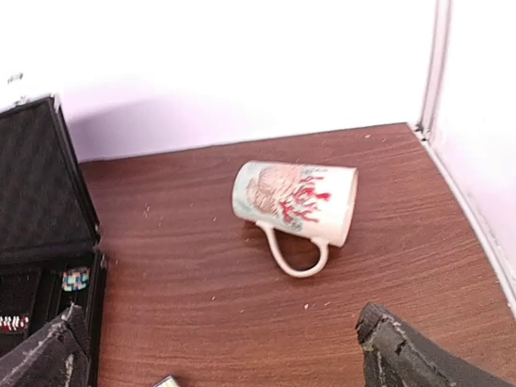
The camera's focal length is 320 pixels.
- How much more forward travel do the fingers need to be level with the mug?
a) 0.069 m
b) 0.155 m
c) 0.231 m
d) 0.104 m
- c
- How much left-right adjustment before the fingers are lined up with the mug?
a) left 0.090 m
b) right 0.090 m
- b
